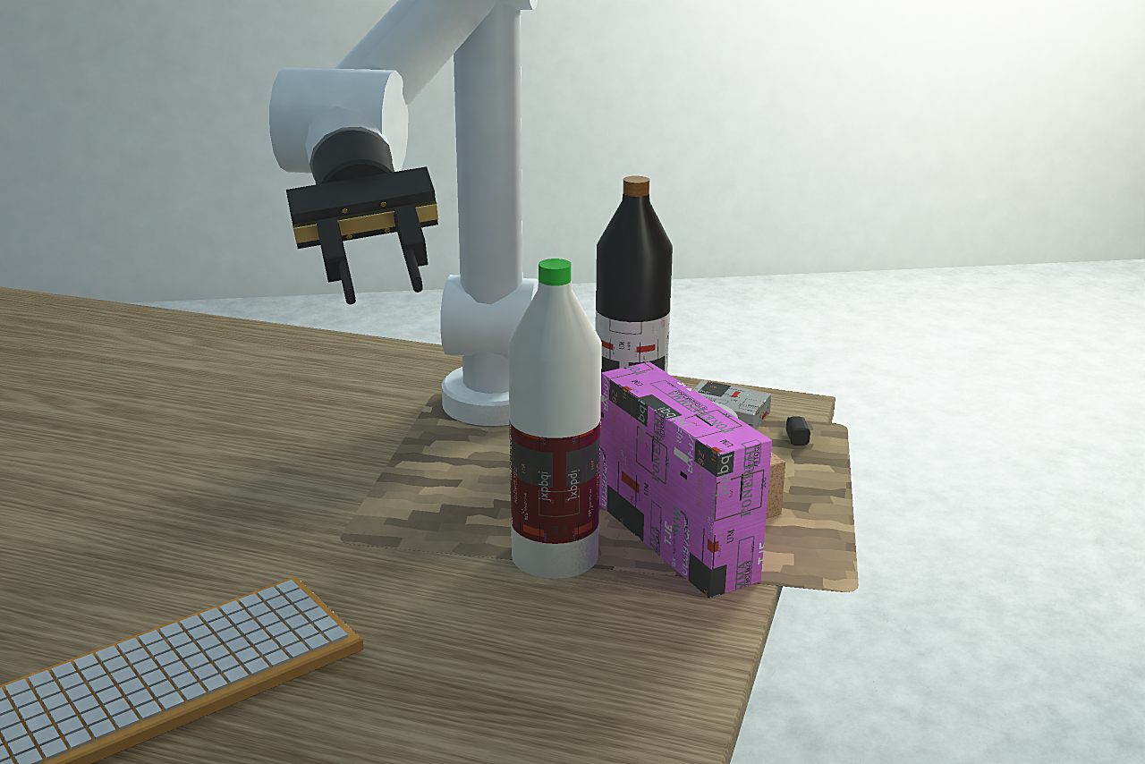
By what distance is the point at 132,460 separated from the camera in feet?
4.77

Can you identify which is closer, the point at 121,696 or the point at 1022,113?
the point at 121,696

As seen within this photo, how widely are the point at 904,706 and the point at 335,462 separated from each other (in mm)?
1162

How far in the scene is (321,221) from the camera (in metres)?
1.08

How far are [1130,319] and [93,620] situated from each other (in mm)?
3382

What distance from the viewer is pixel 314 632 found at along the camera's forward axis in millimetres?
1120

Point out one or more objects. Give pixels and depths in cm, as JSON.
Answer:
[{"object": "box", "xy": [684, 477], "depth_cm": 119.5}]

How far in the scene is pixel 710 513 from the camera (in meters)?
1.17

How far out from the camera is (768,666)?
2.21 metres

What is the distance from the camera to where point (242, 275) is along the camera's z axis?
3.86m

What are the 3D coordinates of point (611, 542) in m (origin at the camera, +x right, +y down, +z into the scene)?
(0.040, 0.166, 1.293)

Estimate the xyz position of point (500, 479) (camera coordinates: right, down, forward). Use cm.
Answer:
(-8.2, 11.0, 141.6)

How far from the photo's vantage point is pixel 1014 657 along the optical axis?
2.24 meters

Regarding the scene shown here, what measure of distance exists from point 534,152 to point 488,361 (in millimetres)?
2407

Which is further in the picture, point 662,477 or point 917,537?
point 917,537

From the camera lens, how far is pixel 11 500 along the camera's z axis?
136.6cm

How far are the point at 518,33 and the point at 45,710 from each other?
842 mm

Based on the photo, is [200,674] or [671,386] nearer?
[200,674]
